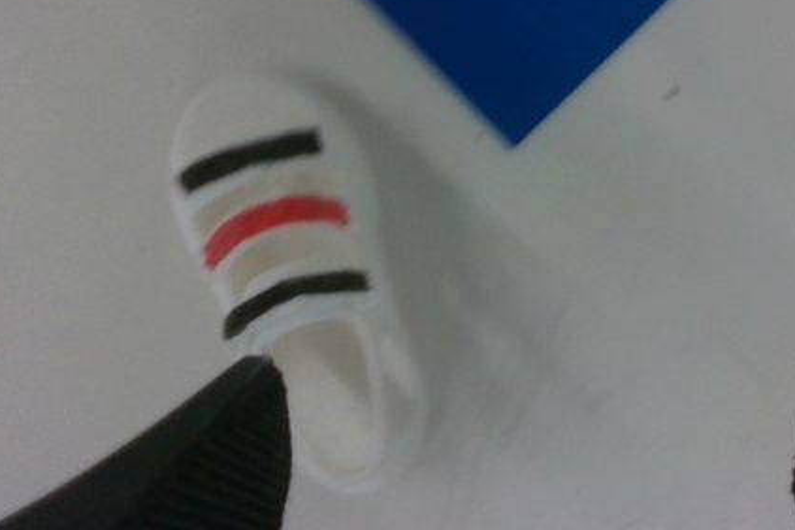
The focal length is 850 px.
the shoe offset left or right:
left by 2.4 inches
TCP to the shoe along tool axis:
3.7 inches
